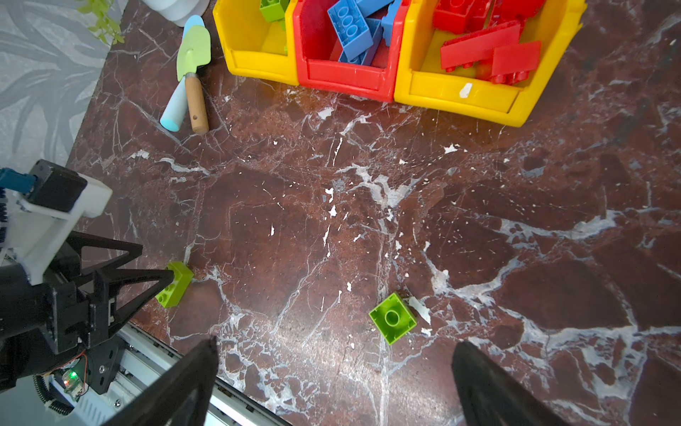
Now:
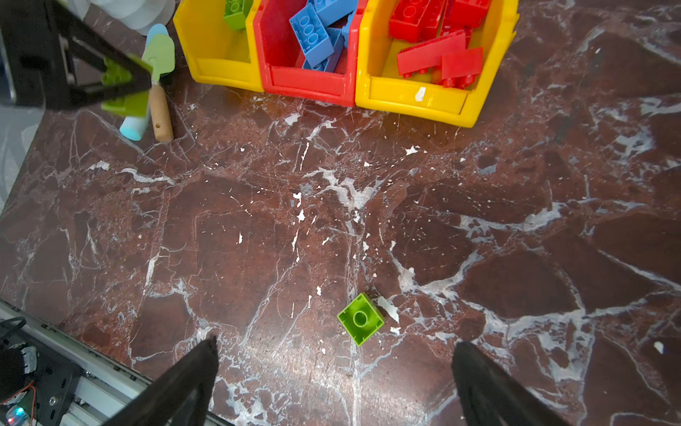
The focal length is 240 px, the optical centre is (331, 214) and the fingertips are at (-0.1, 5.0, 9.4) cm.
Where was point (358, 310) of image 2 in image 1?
[389, 309]
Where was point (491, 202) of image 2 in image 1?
[536, 206]
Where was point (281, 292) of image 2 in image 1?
[312, 285]
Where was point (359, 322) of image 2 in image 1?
[390, 321]
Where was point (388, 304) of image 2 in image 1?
[420, 305]
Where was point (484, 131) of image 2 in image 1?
[532, 130]
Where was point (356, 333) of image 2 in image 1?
[387, 331]
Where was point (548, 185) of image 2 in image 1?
[603, 191]
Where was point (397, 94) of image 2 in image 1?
[440, 90]
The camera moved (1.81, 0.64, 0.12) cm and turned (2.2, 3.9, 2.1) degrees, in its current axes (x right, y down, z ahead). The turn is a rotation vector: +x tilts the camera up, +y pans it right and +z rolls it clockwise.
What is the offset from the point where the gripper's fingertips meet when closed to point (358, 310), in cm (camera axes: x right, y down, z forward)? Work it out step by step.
In image 1: (389, 309)
Lens distortion: small
With the camera's turn undone = (389, 309) rotated by (-2.2, -3.9, -2.1) degrees = (376, 316)
Shift in x = 376 - 358 = 18 px
Pixels from centre = 376 - 331 = 45 px
Depth = (focal length * move right - pixels from centre * move ahead) / shift = (240 * 1.81 - 45 * 0.12) / 18 = (434.4 - 5.4) / 18 = 429 / 18 = 23.8 cm
Right of the camera ~ 2.6 cm
Down from the camera ~ 8.9 cm
Offset = (right, down, depth) - fingertips = (2.6, 8.9, 23.8) - (-0.1, 5.0, 9.4) = (2.7, 3.9, 14.4) cm
If I closed now, would that point be between the fingertips? no
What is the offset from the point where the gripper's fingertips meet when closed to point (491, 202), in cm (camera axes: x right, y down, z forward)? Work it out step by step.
In image 1: (536, 206)
Lens distortion: small
With the camera's turn undone = (536, 206) rotated by (-2.2, -3.9, -2.1) degrees = (509, 209)
Shift in x = 509 - 491 = 18 px
Pixels from centre = 509 - 331 = 178 px
Depth = (focal length * move right - pixels from centre * move ahead) / shift = (240 * 1.81 - 178 * 0.12) / 18 = (434.4 - 21.36) / 18 = 413.04 / 18 = 22.9 cm
Right of the camera = (x - centre x) * depth / focal length = (491 - 331) * 22.9 / 240 = 15.3 cm
Down from the camera = (y - centre y) * depth / focal length = (202 - 214) * 22.9 / 240 = -1.1 cm
Offset = (right, down, depth) - fingertips = (15.3, -1.1, 22.9) - (-0.1, 5.0, 9.4) = (15.4, -6.1, 13.5) cm
If I closed now, would that point be between the fingertips? no
